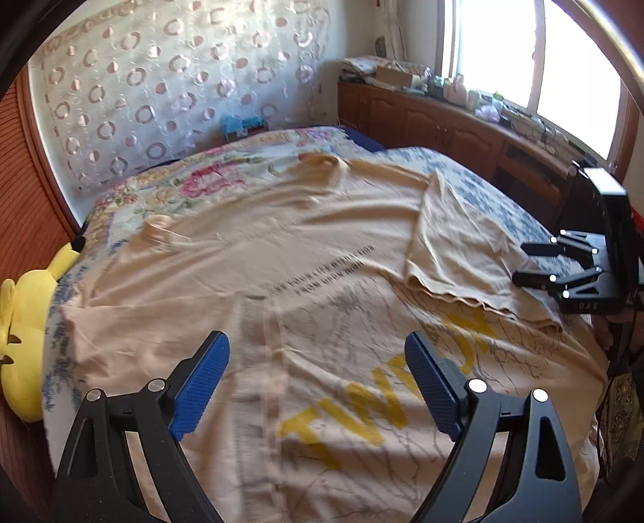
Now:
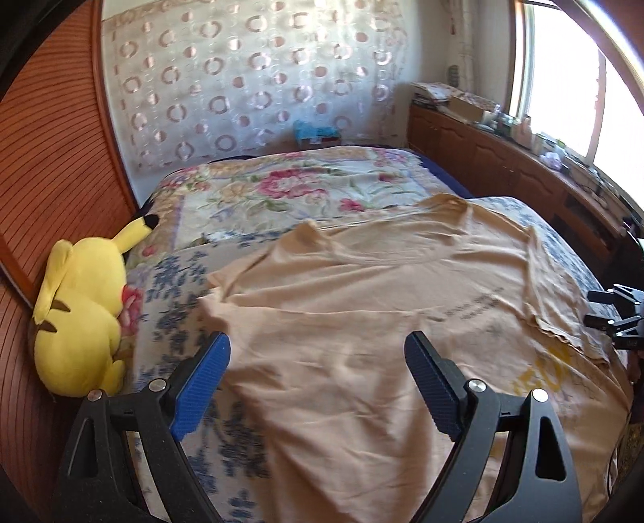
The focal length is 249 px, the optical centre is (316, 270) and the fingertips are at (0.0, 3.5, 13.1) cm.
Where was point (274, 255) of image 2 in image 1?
[121, 256]
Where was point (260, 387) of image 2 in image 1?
[96, 376]
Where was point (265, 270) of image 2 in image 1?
[115, 272]
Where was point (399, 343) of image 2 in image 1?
[205, 328]
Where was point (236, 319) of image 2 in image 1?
[81, 319]
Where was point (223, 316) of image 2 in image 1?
[73, 318]
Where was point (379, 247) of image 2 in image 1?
[221, 228]
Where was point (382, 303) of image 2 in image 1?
[206, 286]
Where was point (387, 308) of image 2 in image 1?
[207, 291]
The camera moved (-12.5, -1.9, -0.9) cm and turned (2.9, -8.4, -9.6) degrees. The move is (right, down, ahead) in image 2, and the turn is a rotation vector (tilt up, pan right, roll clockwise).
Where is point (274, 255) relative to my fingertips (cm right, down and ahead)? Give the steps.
In image 1: (121, 256)
Lens distortion: too large to triangulate
Estimated depth ≈ 23.1 cm
Right of the camera = (x - centre x) * depth / focal length = (274 - 316) * 23.1 / 249 = -3.9 cm
Down from the camera = (y - centre y) * depth / focal length = (255 - 270) * 23.1 / 249 = -1.4 cm
Offset = (right, down, depth) - fingertips = (-3.9, -1.4, 23.1) - (0.0, 3.5, 13.1) = (-3.9, -4.9, 10.0) cm
If I closed now, would that point be between the fingertips? no
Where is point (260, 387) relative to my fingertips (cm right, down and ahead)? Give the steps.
In image 1: (96, 376)
Lens distortion: too large to triangulate
Estimated depth ≈ 15.7 cm
Right of the camera ≈ -3.9 cm
Down from the camera ≈ 8.2 cm
Offset = (right, down, depth) - fingertips = (-3.9, 8.2, 15.7) - (0.0, 3.5, 13.1) = (-3.9, 4.7, 2.6) cm
If I closed now, would that point be between the fingertips? no
